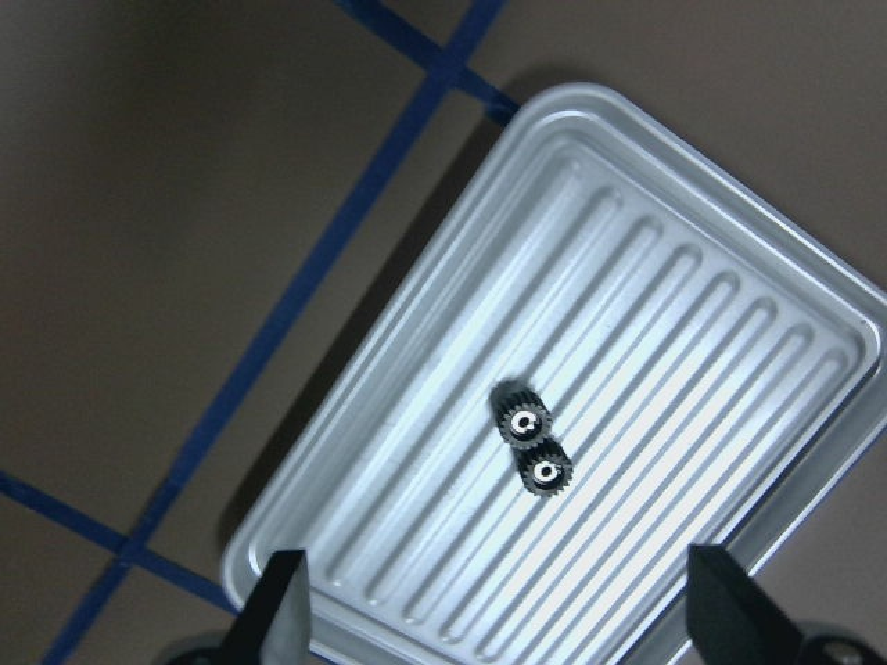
State whether the small black bearing gear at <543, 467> lies to the right or left of the ribbed metal tray at <700, 349> as seen in the image. left
Quick one: the small black bearing gear narrower than 0.84 cm? Write 1 for yes and 0 for no. 0
The small black bearing gear is the goal: which vertical direction on screen gets the ribbed metal tray at <700, 349> there? down
